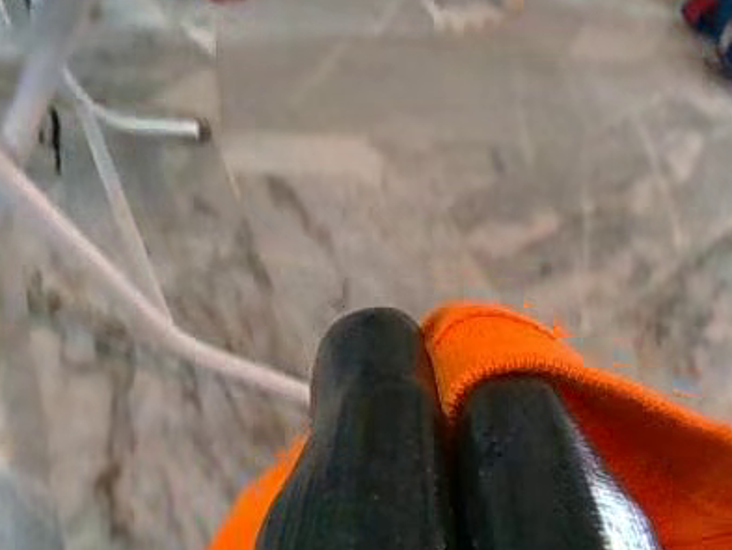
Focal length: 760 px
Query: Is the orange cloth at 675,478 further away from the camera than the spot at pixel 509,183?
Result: no
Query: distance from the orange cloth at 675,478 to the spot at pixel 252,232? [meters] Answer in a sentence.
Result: The distance separating the orange cloth at 675,478 and the spot at pixel 252,232 is roughly 1.015 meters.
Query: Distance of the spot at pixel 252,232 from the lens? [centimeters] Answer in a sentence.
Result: Seen from the camera, the spot at pixel 252,232 lies at a depth of 107.8 centimeters.
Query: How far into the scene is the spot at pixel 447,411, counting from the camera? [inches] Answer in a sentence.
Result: In camera coordinates, the spot at pixel 447,411 has a depth of 2.9 inches.
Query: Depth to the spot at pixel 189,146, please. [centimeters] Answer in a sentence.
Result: The distance between the lens and the spot at pixel 189,146 is 118.1 centimeters.
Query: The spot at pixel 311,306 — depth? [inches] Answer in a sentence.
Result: Looking through the camera, the spot at pixel 311,306 is about 39.6 inches away.
